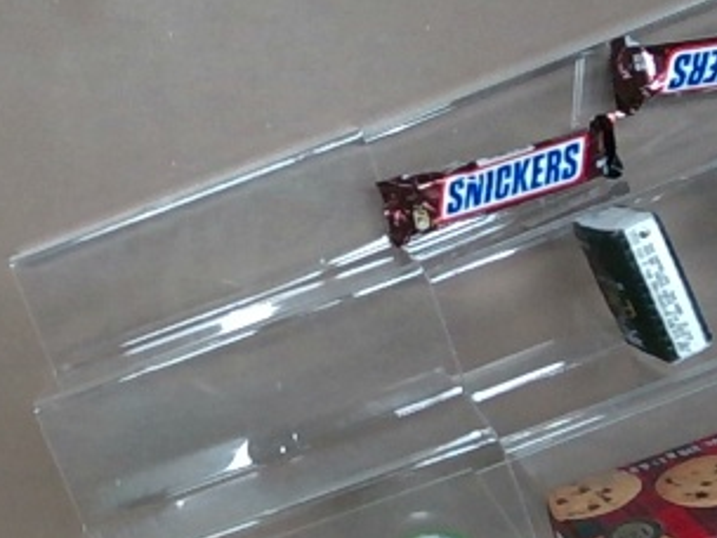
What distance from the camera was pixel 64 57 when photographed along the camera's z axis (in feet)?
1.819

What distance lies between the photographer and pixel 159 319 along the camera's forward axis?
0.576m

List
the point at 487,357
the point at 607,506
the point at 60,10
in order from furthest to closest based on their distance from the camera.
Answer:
the point at 487,357
the point at 60,10
the point at 607,506

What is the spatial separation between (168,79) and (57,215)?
10.9 centimetres

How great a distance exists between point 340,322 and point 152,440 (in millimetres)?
144

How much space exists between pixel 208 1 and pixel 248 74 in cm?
5.0

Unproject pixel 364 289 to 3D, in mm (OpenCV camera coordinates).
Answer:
(3, 11, 539)

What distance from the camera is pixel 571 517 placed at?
482 mm

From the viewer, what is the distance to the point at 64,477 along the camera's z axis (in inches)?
22.87

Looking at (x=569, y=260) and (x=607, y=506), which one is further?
(x=569, y=260)

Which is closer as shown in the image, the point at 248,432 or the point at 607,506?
the point at 607,506

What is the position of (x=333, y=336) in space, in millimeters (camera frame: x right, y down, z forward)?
(-15, 39, 540)

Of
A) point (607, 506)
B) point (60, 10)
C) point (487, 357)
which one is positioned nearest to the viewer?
point (607, 506)

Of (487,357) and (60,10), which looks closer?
(60,10)

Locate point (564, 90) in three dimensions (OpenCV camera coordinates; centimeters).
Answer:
(12.3, -10.8, 58.6)

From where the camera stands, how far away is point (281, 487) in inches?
21.80

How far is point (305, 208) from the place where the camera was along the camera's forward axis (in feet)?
1.893

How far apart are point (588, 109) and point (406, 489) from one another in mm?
256

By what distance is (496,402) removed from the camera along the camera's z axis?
0.609 metres

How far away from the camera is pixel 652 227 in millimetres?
486

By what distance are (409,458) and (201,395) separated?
0.145m

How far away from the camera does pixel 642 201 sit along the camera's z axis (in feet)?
1.909

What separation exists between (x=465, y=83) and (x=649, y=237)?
15.8 cm
